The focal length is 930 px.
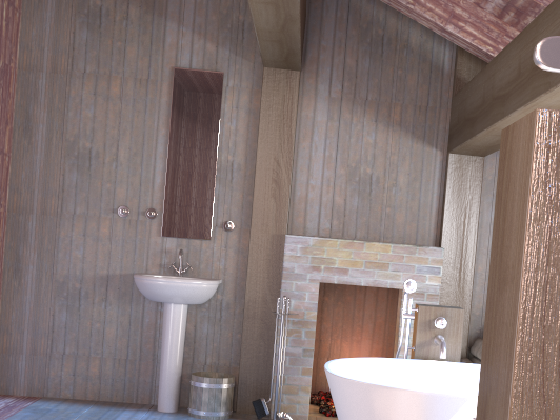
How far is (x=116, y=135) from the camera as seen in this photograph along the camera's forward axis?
682 cm

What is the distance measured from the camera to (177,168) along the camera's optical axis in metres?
6.77

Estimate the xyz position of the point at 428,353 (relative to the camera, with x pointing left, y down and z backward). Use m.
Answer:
(-0.85, 0.81, -5.22)

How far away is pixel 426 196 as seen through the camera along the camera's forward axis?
674 centimetres

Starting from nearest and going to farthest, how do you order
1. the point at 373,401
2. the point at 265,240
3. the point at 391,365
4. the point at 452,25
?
the point at 373,401 < the point at 391,365 < the point at 452,25 < the point at 265,240

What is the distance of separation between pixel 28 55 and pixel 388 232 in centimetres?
282

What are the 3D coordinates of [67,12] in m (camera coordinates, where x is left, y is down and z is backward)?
(1.47, -1.38, -6.86)

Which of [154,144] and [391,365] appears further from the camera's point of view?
[154,144]

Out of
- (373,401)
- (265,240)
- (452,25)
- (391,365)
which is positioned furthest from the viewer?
(265,240)

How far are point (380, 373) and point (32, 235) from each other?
2.97 metres

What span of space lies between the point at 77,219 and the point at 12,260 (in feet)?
1.78

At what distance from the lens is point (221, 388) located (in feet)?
20.8

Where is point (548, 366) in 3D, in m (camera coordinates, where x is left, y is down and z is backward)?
(-0.38, 0.22, -1.28)

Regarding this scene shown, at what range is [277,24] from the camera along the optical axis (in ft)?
17.6

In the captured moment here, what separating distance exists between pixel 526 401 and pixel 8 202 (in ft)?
19.6

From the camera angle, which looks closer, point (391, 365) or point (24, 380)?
point (391, 365)

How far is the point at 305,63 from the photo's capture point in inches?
268

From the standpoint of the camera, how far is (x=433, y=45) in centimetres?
678

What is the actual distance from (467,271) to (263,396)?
1721 millimetres

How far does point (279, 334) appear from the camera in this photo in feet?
21.4

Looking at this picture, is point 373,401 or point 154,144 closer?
point 373,401

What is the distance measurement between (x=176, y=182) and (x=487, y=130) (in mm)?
2449

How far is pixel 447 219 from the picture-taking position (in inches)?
262
